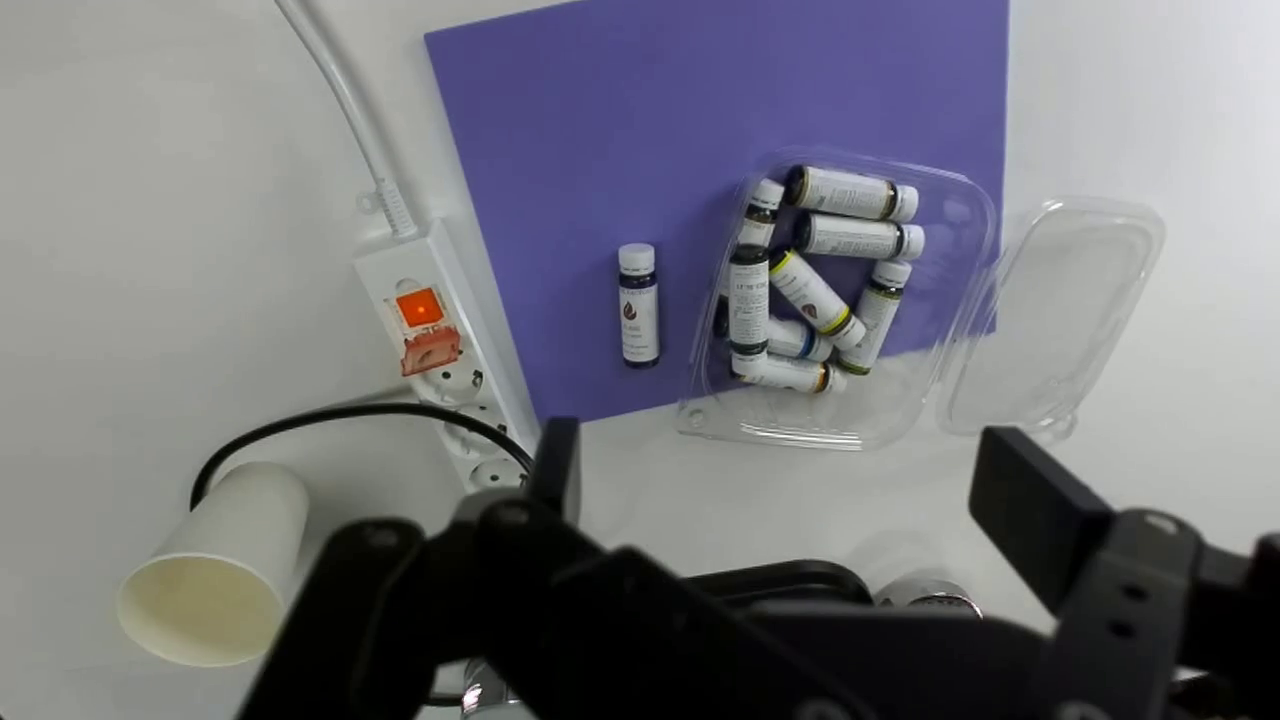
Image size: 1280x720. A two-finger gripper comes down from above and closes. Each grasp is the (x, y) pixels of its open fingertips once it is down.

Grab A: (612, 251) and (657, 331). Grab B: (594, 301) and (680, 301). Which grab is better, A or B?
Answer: B

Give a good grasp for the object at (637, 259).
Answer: [[602, 304], [671, 299]]

